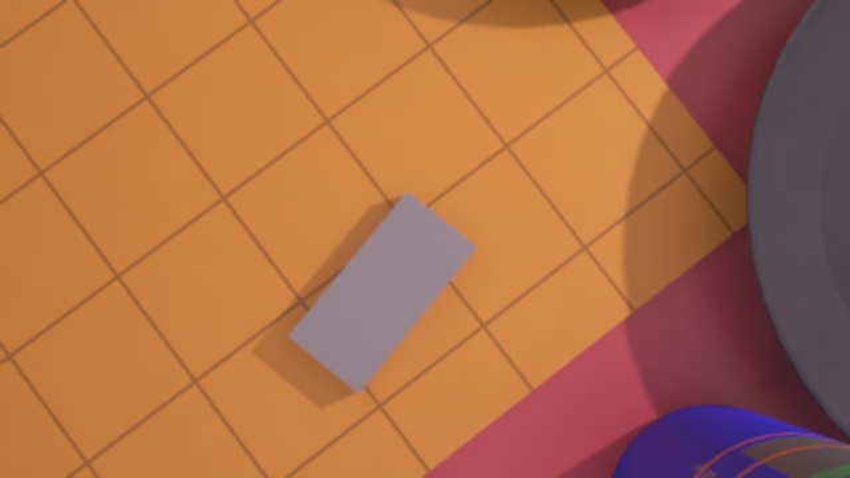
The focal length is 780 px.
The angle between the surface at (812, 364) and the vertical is 57°.
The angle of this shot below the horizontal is 86°.
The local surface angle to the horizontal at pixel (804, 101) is 22°.
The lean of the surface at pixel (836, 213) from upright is 90°.
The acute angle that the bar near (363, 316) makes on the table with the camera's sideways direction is 51°.
